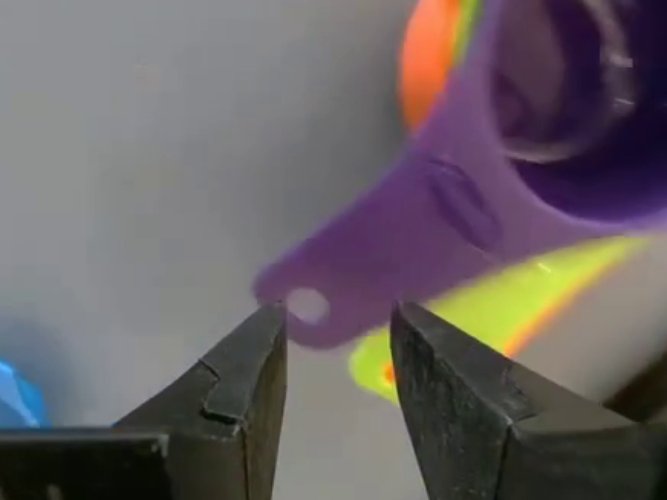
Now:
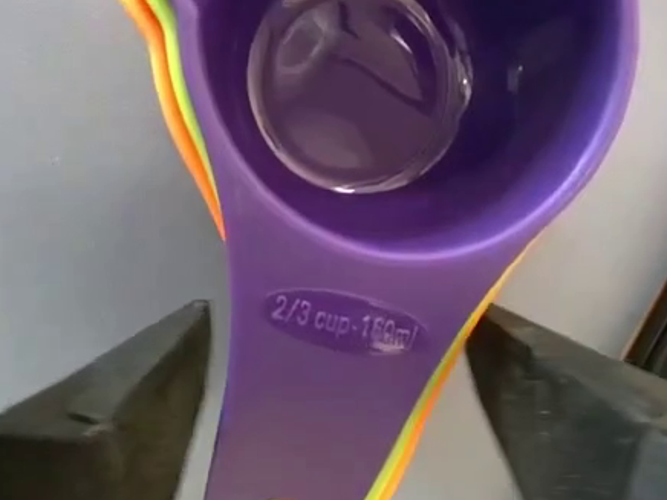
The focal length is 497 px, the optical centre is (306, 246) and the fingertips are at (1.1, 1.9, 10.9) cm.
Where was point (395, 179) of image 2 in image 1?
[531, 155]
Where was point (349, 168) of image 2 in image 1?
[507, 124]
